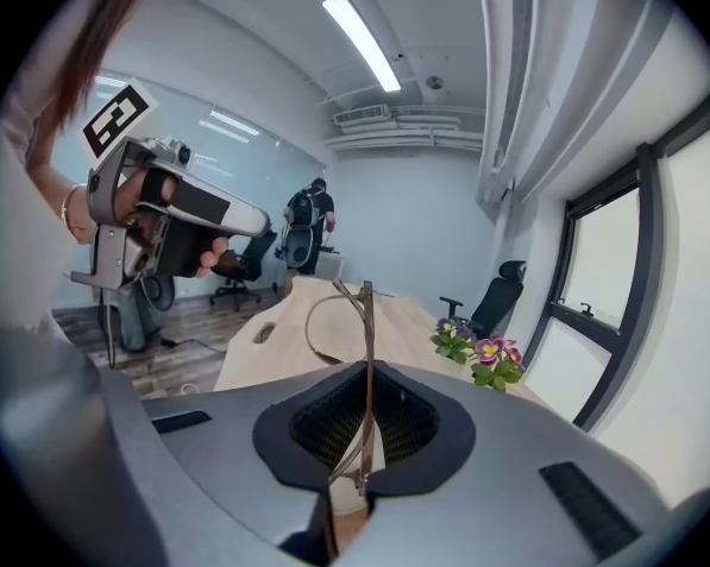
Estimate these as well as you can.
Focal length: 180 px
(1) which is nearer, the spot at pixel (x=327, y=341) or the spot at pixel (x=274, y=238)
Solution: spot at pixel (x=327, y=341)
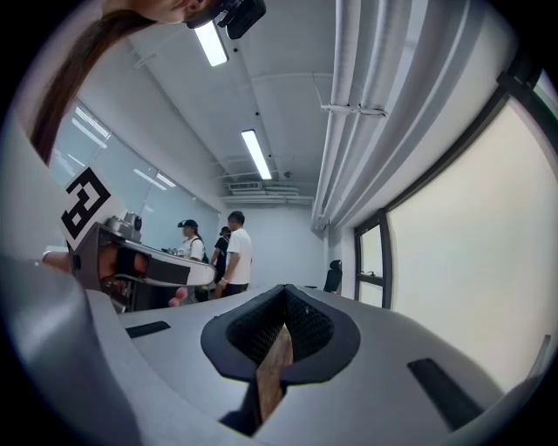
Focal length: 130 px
(2) which is nearer, the spot at pixel (x=170, y=172) or the spot at pixel (x=217, y=150)
Solution: spot at pixel (x=170, y=172)
